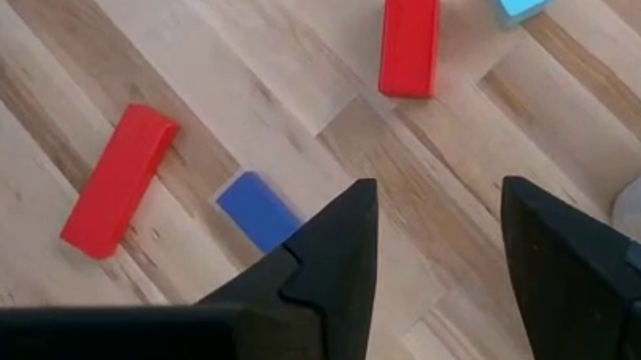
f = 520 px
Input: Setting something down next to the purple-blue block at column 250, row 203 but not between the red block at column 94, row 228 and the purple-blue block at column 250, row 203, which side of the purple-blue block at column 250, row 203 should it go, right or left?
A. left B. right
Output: B
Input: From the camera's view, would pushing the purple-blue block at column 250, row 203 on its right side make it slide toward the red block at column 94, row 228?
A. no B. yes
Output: B
